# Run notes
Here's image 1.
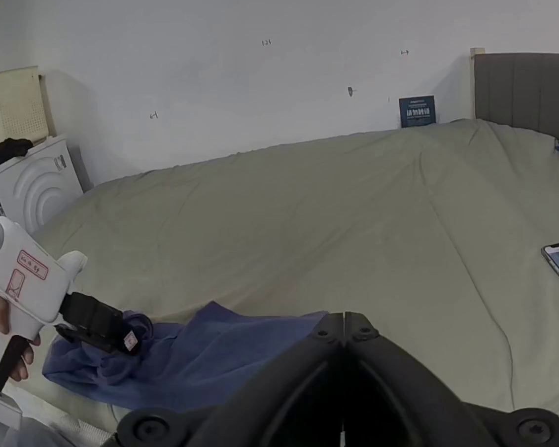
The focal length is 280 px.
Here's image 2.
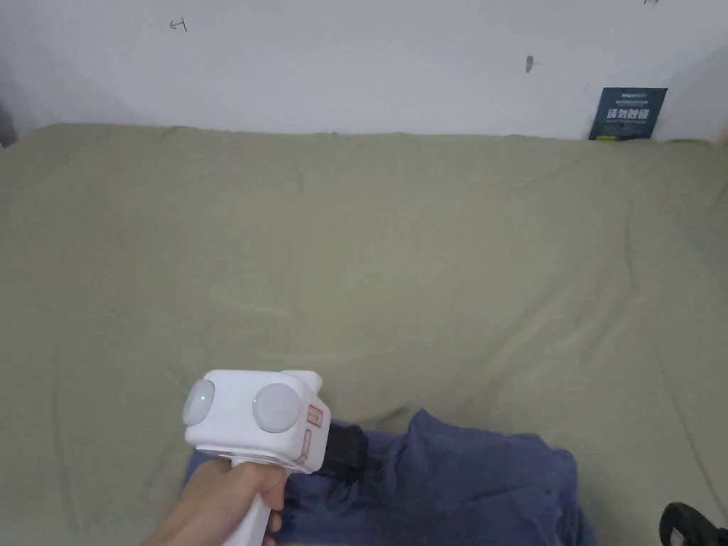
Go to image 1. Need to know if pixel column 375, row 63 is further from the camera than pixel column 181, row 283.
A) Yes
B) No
A)
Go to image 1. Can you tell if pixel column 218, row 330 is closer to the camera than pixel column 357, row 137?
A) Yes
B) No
A)
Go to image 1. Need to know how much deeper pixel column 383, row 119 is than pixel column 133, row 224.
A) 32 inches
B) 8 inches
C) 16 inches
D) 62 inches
C)
